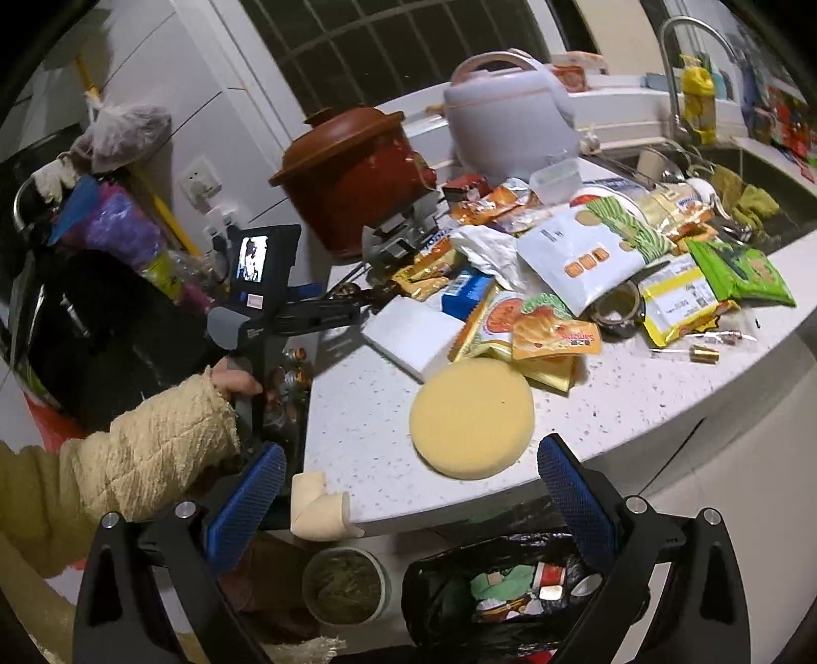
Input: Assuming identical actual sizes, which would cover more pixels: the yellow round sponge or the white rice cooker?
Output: the yellow round sponge
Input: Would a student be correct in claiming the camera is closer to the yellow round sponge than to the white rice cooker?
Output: yes
